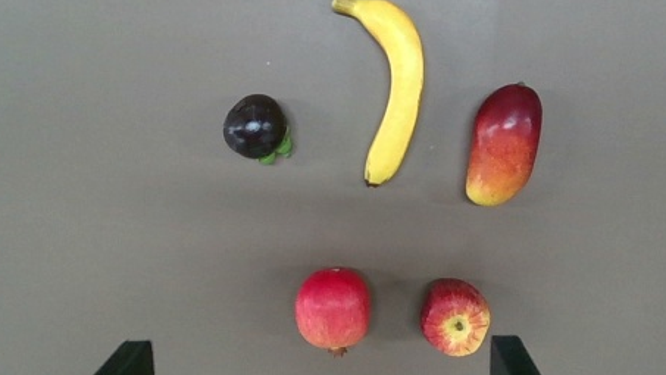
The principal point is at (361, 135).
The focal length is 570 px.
### What is the position of the apple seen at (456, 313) in inches, measured from the camera along the axes x forward, y right, z up?
[21.6, 3.6, -6.8]

### Hey, could you tell me where the long yellow banana sits relative to the gripper camera? Give me x, y, z in inches, with the axes defined as x forward, y right, z up.
[21.3, 0.7, 4.4]

